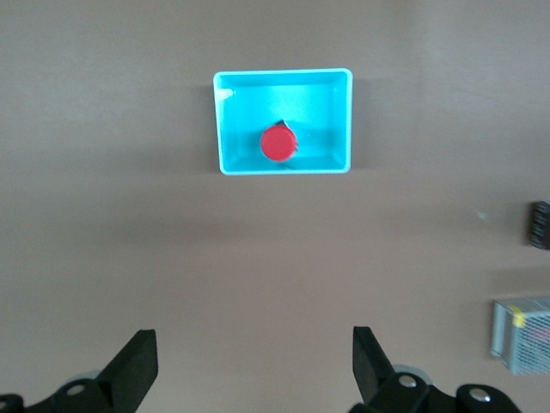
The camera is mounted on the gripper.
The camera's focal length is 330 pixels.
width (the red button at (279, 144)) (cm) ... 3.8
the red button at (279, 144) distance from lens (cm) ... 35.5
